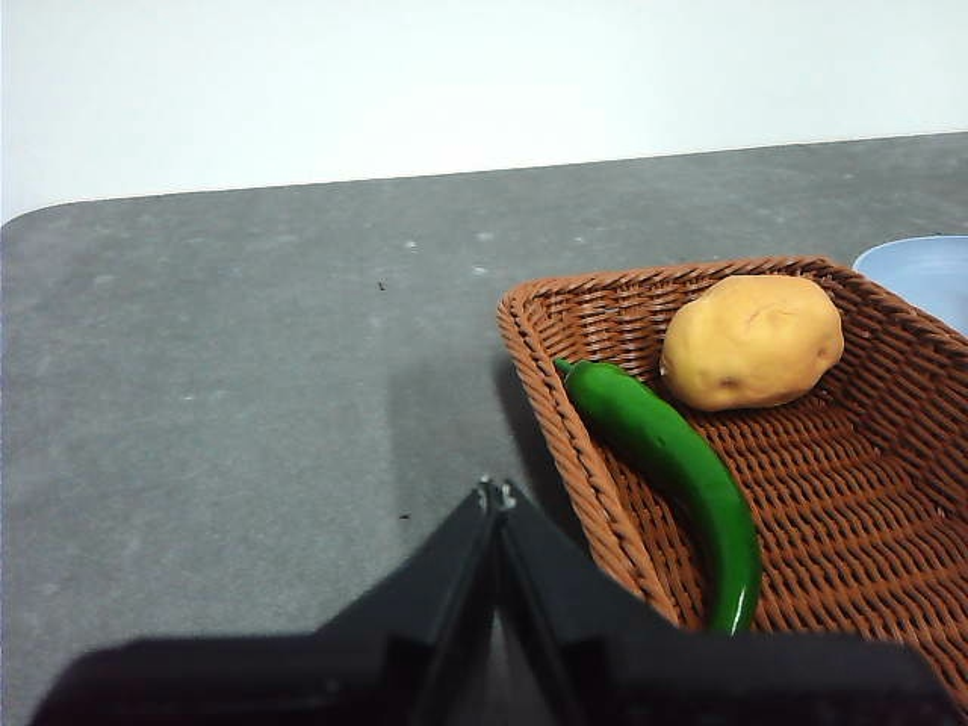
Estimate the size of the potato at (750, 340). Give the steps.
True span ≈ 8.4 cm
Edge pixels: (662, 348), (842, 333)
Span in pixels = √((842 - 662)² + (348 - 333)²) = 181 px
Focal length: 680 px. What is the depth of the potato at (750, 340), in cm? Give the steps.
Depth = focal length × true span / span in pixels = 680 × 8.4 / 181 = 31.6 cm
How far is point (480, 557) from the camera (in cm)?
10.4
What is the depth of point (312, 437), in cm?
35.2
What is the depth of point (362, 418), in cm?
36.7
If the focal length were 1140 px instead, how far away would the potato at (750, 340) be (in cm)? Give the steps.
Depth = focal length × true span / span in pixels = 1140 × 8.4 / 181 = 52.9 cm
